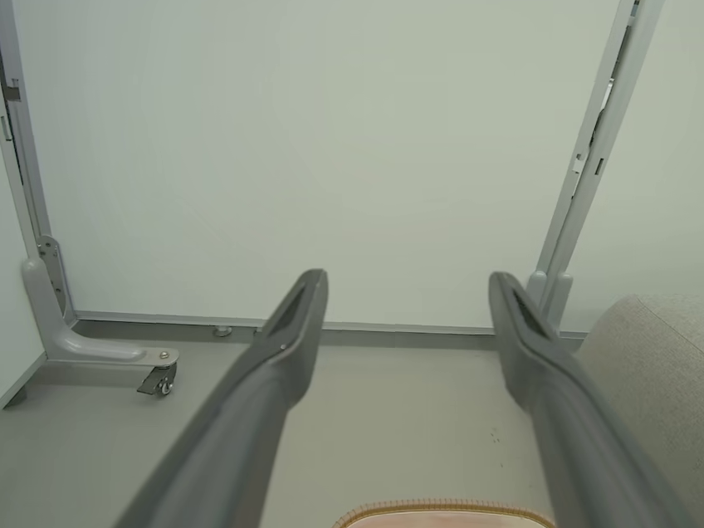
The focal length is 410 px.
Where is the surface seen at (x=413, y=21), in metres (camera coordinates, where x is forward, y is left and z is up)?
(0.645, -0.099, 0.394)

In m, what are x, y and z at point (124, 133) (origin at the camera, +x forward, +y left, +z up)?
(0.703, 0.373, 0.217)

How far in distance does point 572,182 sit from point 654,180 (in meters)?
0.187

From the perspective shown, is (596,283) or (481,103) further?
(596,283)

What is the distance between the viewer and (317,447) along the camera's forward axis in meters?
0.706

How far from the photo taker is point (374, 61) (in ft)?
2.197

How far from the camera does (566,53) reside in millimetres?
673

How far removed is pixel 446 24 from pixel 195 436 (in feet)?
2.431

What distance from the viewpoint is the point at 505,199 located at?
78.9cm

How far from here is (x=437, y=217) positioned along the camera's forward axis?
798 millimetres

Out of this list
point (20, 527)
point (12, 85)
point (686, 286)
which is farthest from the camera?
point (686, 286)

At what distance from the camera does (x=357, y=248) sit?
822 millimetres

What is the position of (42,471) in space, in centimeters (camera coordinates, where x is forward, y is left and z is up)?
(63.5, 46.3, -31.1)

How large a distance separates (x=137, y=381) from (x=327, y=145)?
0.551m

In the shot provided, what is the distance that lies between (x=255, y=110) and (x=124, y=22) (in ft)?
0.724

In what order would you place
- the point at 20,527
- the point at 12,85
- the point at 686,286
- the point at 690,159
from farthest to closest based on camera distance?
the point at 686,286
the point at 690,159
the point at 12,85
the point at 20,527

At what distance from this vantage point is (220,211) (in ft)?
2.535

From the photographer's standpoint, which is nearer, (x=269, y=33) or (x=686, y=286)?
(x=269, y=33)

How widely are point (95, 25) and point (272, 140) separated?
0.988 feet

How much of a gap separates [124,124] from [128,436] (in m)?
0.514

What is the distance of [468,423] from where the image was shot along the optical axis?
76.9 cm

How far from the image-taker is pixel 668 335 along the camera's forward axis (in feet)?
1.730

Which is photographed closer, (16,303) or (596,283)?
(16,303)
